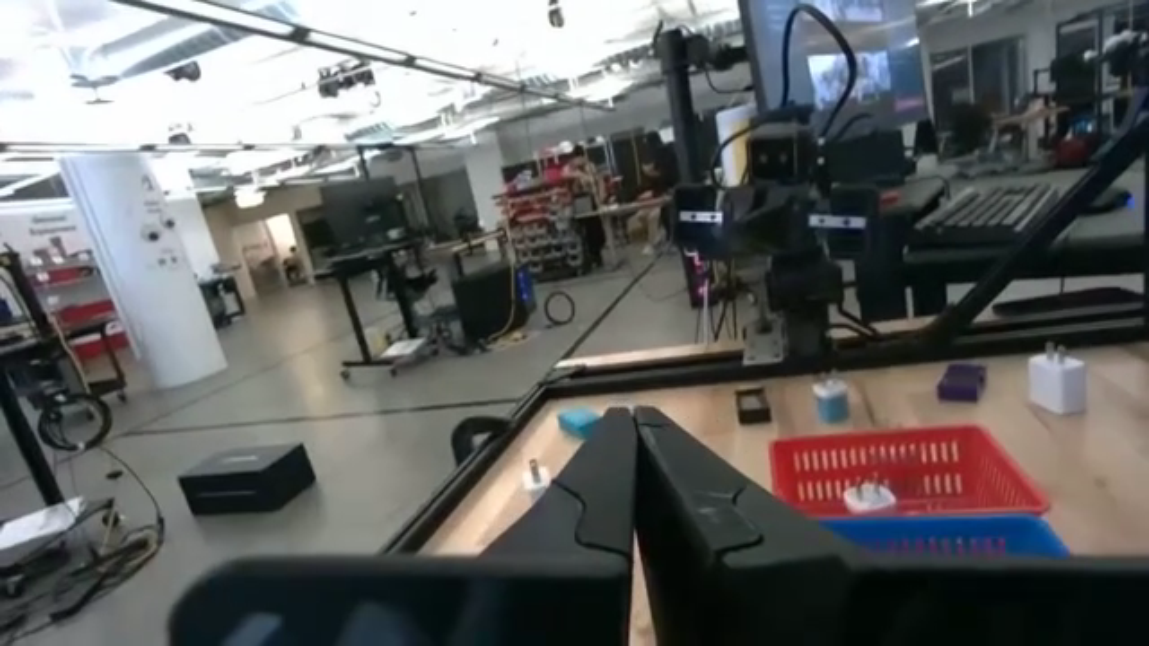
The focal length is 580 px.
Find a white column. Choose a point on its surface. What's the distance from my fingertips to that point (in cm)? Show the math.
Where the fingertips would meet: at (633, 430), depth ≈ 11.0 cm
White column: at (153, 270), depth ≈ 462.6 cm
Ahead = object depth - fingertip depth = 462.6 - 11.0 = 451.6 cm
Right of the fingertips ≈ -343.6 cm
Down from the fingertips ≈ -48.8 cm
Straight-line distance = sqrt(ahead^2 + right^2 + down^2) = sqrt(451.6^2 + (-343.6)^2 + (-48.8)^2) = 569.5 cm
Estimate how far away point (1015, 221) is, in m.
0.863
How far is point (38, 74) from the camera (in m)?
3.907
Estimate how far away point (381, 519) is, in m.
2.278
